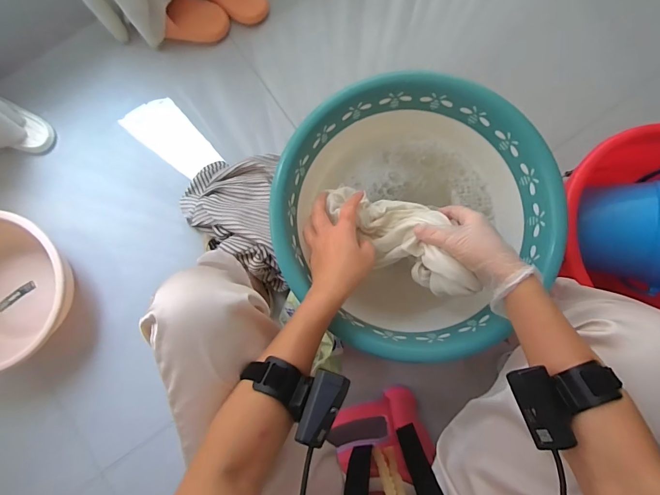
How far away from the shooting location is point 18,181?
86.9 cm

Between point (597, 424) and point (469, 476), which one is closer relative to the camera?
point (597, 424)

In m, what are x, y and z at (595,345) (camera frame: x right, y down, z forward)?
(0.277, 0.103, 0.381)

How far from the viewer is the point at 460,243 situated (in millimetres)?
413

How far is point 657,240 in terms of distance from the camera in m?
0.58

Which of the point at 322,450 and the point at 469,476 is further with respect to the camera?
the point at 322,450

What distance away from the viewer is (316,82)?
162.8 cm

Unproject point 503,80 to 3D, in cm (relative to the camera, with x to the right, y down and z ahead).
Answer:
(103.9, -100.4, 218.7)

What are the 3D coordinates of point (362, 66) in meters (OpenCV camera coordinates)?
(0.154, -0.852, 1.716)

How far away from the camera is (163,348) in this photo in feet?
1.20

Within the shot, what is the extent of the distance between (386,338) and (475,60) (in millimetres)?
2212

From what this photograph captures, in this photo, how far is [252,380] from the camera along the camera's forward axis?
35.9cm

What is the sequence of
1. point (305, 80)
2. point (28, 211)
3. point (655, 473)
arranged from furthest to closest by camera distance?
point (305, 80), point (28, 211), point (655, 473)

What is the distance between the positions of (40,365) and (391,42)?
1.81m

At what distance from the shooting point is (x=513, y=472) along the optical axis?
1.354 feet

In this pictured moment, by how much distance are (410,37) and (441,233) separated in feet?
5.67

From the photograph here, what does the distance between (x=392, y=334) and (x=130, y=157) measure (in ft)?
3.73

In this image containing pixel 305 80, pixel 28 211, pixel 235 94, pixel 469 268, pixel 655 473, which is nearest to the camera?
pixel 655 473

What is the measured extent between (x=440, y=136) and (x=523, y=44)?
1.97m

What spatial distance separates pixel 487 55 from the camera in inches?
83.10

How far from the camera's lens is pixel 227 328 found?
37.7 centimetres

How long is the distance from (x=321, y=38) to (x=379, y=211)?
1234 mm
